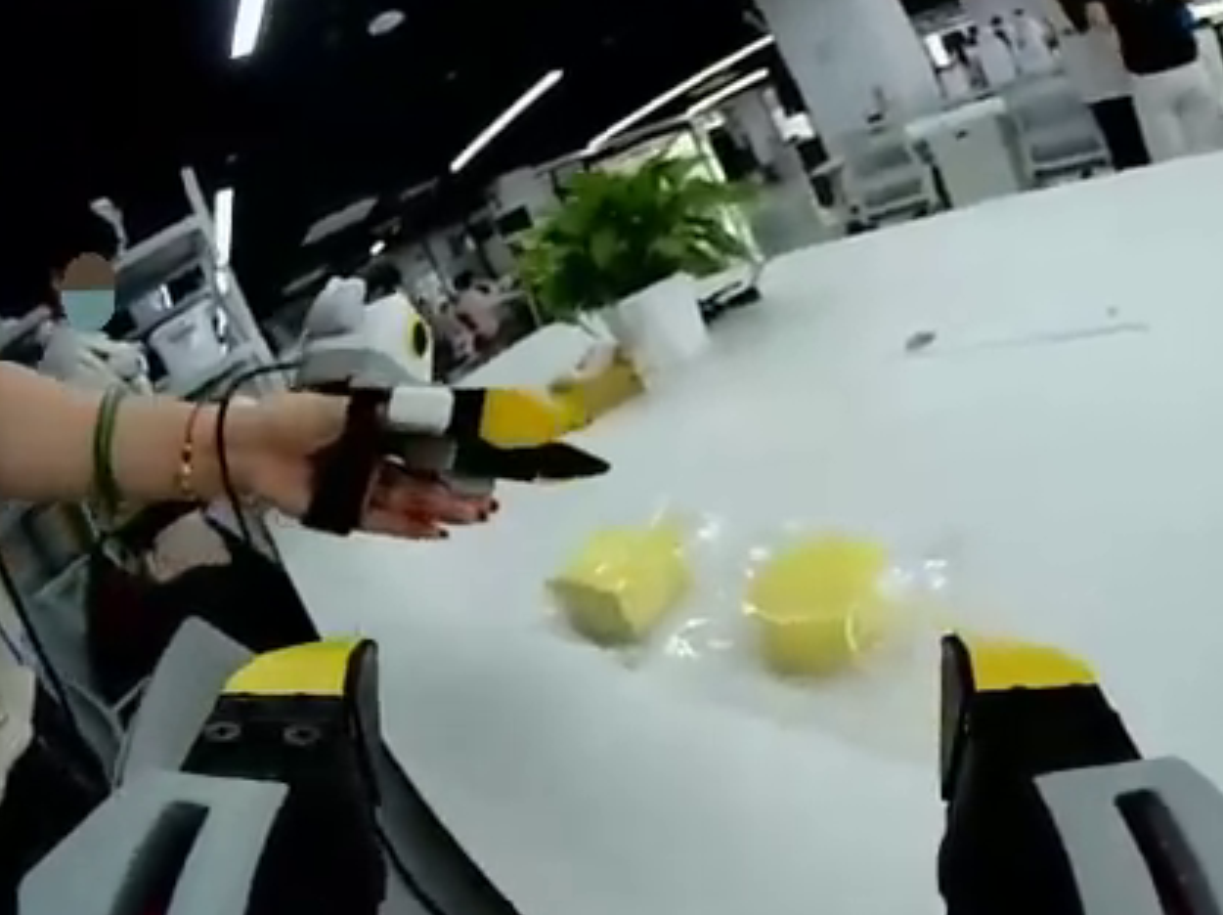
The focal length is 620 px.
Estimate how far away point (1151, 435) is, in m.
0.30
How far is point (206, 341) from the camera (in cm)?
203.2
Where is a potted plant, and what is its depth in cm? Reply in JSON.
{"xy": [626, 244], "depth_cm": 86.5}
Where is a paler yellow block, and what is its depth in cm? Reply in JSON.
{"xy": [626, 576], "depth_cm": 39.2}
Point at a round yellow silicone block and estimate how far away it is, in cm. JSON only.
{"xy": [813, 596], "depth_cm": 29.8}
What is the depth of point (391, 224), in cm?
546.7
